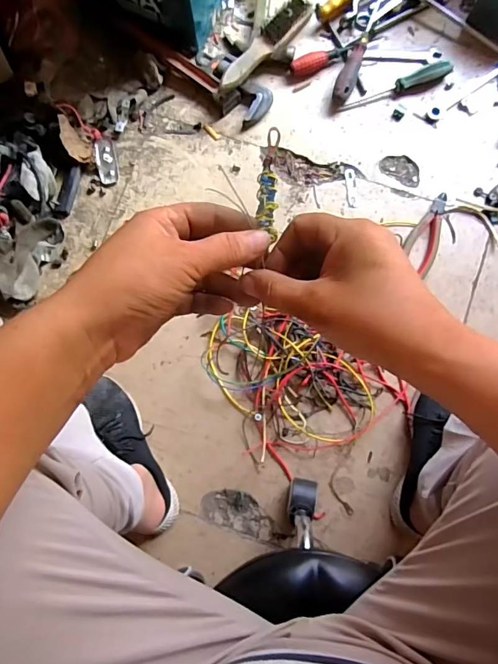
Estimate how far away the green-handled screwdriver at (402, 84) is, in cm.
74.2
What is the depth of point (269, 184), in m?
0.28
